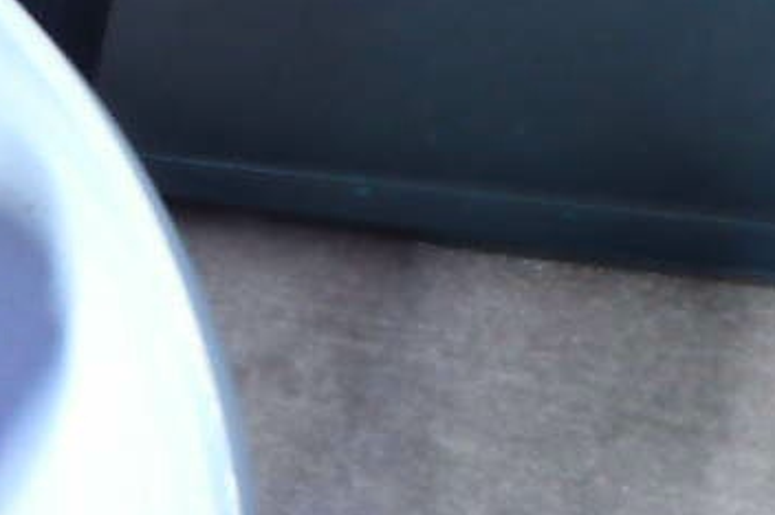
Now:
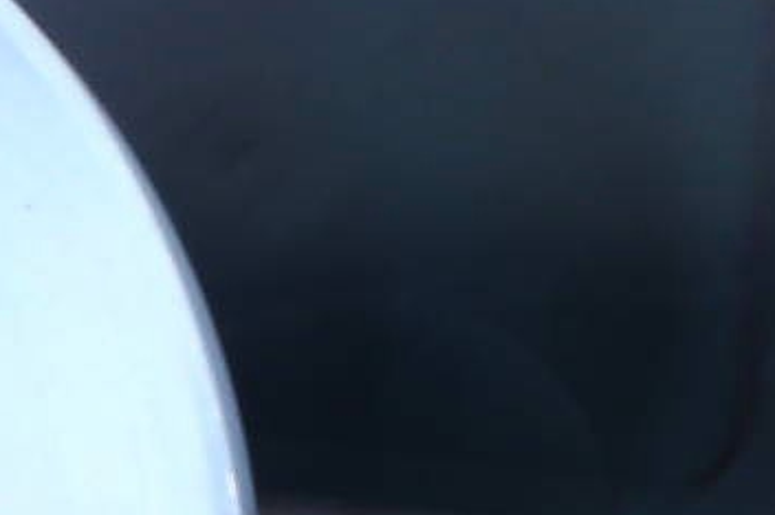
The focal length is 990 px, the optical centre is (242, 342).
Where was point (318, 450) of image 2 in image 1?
[550, 193]
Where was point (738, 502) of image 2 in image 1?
out of view
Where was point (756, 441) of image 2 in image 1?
out of view
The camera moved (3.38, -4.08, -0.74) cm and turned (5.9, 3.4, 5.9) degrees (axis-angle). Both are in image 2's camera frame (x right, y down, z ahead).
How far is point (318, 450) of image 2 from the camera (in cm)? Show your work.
Same point in image 1: (550, 193)
Lens distortion: small
Corrected for the turn = (550, 193) rotated by (-5.9, -3.4, -5.9) degrees = (472, 270)
Disparity in y = 270 - 450 = -180 px
Pixels from centre = 270 - 342 = -72 px
Depth = (focal length × move down - pixels from centre × move ahead) / disparity = (990 × (-4.08) - (-72) × (-0.74)) / (-180) = (-4039.2 - 53.28) / (-180) = -4092.48 / (-180) = 22.7 cm
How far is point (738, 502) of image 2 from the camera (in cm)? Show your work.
Same point in image 1: out of view, so can't triangulate
Depth by eye ≈ 18.5 cm
